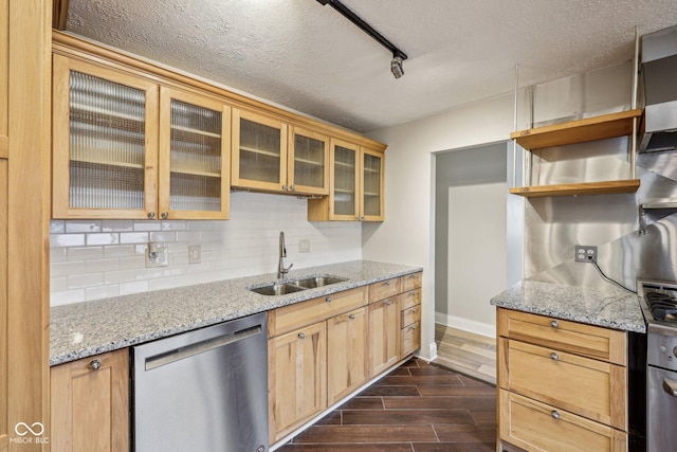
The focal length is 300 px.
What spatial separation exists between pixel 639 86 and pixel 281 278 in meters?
2.64

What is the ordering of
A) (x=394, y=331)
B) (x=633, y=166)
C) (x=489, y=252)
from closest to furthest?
(x=633, y=166), (x=394, y=331), (x=489, y=252)

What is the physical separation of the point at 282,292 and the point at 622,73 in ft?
9.00

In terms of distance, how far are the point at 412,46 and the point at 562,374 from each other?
1957mm

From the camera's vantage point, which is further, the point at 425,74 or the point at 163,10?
the point at 425,74

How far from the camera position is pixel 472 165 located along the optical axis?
3.63 metres

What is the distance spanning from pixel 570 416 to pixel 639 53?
2.07 m

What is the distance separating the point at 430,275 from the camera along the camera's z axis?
9.65ft

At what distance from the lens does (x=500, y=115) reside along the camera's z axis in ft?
8.10

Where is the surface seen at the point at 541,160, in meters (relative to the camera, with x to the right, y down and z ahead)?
(1.52, -0.49, 2.28)

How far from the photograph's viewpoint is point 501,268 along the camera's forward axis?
135 inches

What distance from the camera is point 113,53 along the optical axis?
1.50 metres

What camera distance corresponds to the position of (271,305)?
67.1 inches

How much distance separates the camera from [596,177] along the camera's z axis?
6.75 ft

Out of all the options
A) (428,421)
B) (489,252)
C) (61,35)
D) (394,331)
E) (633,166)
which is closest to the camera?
(61,35)

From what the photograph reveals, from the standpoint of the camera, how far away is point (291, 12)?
1.47 metres

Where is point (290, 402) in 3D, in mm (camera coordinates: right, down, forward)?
(-292, 1071, 1840)

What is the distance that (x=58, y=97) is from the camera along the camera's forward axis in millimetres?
1370

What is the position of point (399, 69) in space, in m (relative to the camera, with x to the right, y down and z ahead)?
(0.36, -0.92, 1.78)

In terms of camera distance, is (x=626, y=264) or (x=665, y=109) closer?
(x=665, y=109)

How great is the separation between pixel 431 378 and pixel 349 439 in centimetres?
104

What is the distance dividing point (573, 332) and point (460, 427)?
1022 mm

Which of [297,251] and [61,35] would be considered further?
[297,251]
